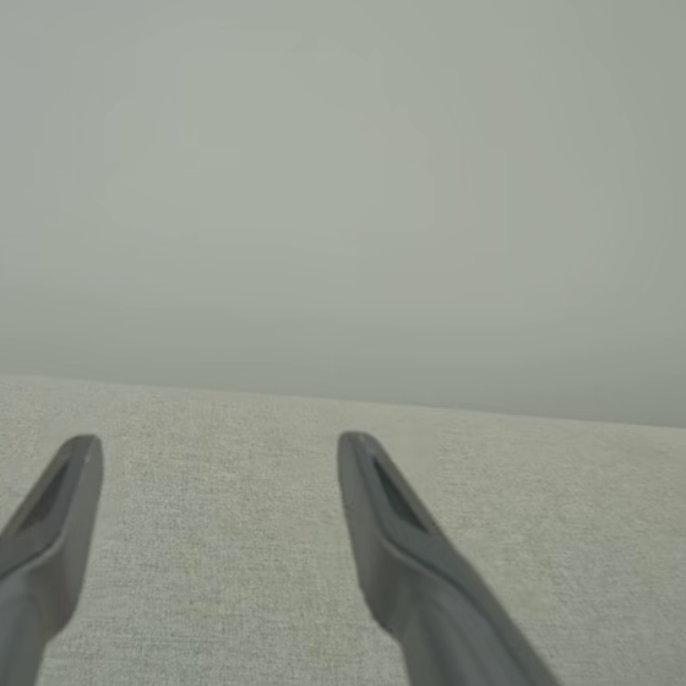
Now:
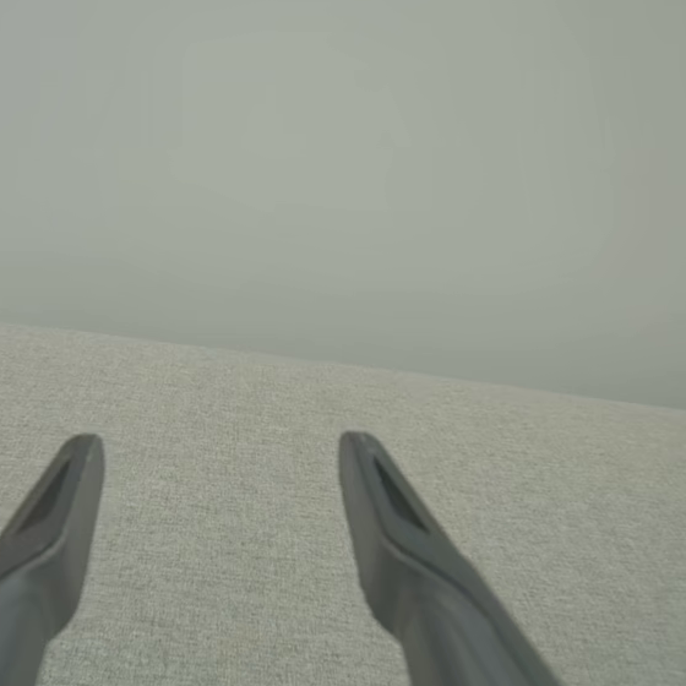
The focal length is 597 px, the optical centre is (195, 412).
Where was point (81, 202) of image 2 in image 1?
[28, 241]
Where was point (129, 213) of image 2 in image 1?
[76, 250]
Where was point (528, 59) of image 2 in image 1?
[455, 92]
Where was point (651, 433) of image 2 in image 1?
[585, 453]
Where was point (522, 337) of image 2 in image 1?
[466, 354]
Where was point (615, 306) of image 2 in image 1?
[552, 322]
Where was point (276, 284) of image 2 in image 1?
[226, 314]
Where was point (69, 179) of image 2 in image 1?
[14, 219]
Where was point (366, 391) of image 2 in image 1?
[313, 428]
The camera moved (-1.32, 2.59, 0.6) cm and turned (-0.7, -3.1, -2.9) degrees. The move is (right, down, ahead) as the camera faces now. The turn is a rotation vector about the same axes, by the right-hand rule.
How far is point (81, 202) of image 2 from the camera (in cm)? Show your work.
In image 1: (28, 241)
Lens distortion: small
Corrected for the turn = (28, 241) rotated by (0.7, 3.1, 2.9) degrees = (71, 228)
Shift in y = 228 - 202 = 26 px
Pixels from centre = 228 - 412 = -184 px
Depth = (focal length × move down - pixels from centre × move ahead) / shift = (597 × 2.59 - (-184) × 0.6) / 26 = (1546.23 - (-110.4)) / 26 = 1656.63 / 26 = 63.7 cm
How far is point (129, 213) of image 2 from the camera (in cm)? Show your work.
In image 1: (76, 250)
Lens distortion: small
Corrected for the turn = (76, 250) rotated by (0.7, 3.1, 2.9) degrees = (117, 239)
Shift in y = 239 - 213 = 26 px
Pixels from centre = 239 - 412 = -173 px
Depth = (focal length × move down - pixels from centre × move ahead) / shift = (597 × 2.59 - (-173) × 0.6) / 26 = (1546.23 - (-103.8)) / 26 = 1650.03 / 26 = 63.5 cm
